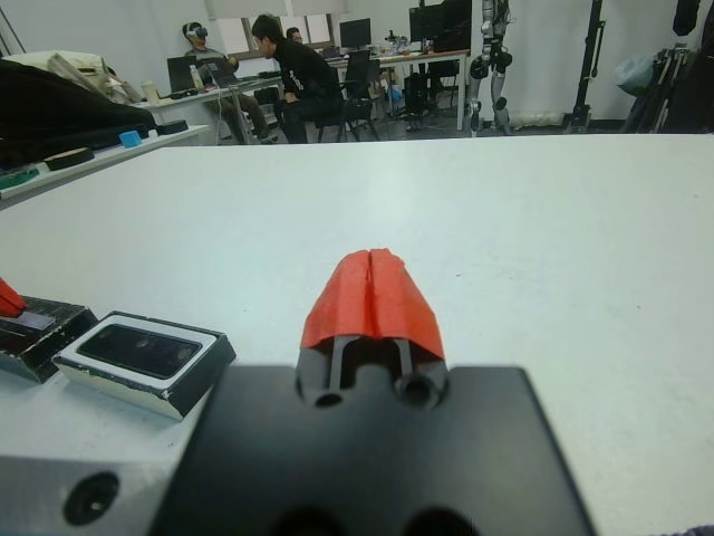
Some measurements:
Quick one: the point at (616, 433) nearer the lens than the point at (44, 183)? True or false?
true

What distance is the point at (640, 230) from the camera at?
28.8 cm

Tell me the distance between the camera and the point at (131, 361).
19.6 cm

Say which is more distant from the camera: the point at (440, 146) or the point at (36, 37).
the point at (36, 37)

